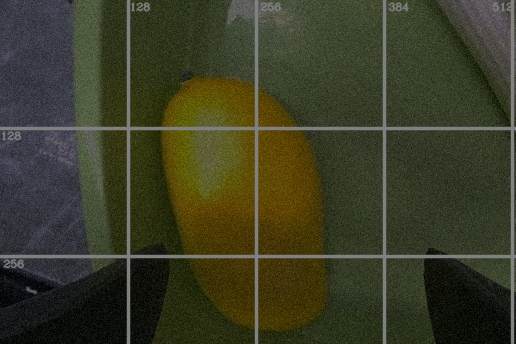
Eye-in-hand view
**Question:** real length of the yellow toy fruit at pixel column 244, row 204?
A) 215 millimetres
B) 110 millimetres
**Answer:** B

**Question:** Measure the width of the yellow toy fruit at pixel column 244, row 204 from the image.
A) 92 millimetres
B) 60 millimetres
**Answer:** B

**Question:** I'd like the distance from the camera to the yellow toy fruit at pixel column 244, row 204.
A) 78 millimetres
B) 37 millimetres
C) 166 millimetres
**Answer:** C

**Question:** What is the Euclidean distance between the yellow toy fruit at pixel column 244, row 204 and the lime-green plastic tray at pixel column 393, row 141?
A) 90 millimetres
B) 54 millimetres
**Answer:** A

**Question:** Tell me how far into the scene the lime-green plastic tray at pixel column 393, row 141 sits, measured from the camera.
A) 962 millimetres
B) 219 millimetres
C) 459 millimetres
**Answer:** B

